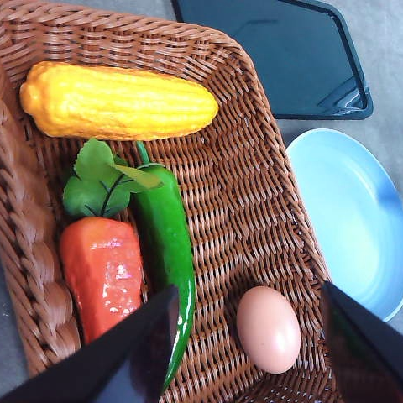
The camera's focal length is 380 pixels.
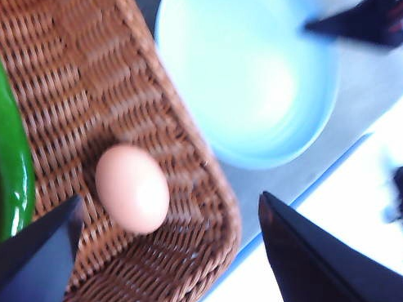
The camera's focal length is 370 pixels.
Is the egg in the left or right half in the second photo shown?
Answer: left
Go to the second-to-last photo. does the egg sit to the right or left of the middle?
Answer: right
